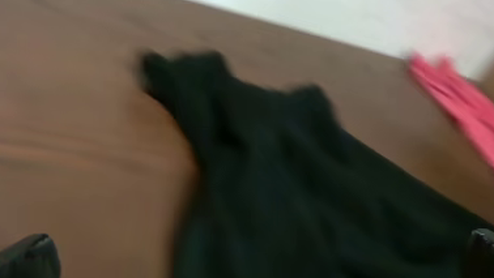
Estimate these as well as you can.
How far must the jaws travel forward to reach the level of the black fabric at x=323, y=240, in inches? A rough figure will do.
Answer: 7 in
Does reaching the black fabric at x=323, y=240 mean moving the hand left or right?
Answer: right
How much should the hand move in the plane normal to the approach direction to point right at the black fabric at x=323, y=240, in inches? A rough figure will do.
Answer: right: 2 in and down: 7 in
